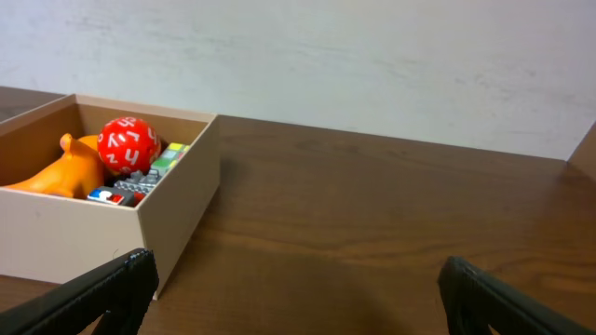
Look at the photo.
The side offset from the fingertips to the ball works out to 175 mm to the left.
